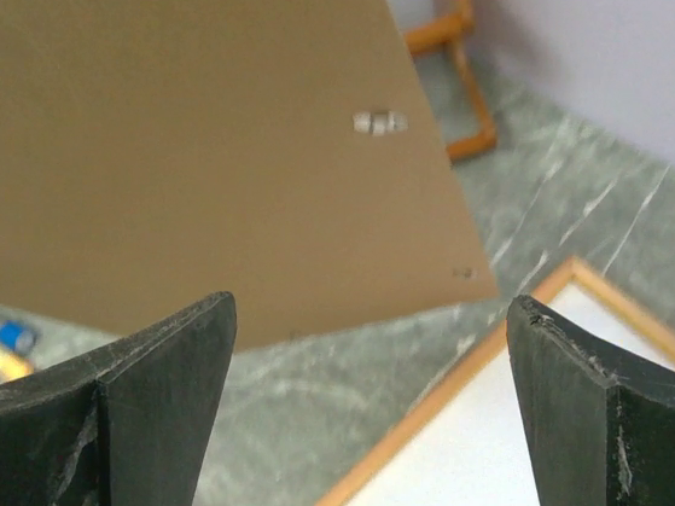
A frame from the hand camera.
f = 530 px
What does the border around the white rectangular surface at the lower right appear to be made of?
The border appears to be made of light-coloured wood.
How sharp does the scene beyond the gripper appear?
The scene beyond the gripper appears soft and blurred.
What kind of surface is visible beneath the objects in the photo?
A grey, marble-patterned surface
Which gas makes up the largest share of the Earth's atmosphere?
Nitrogen
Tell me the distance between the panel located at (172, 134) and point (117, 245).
~10.7 cm
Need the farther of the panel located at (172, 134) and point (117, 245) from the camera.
point (117, 245)
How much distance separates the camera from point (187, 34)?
~16.9 cm
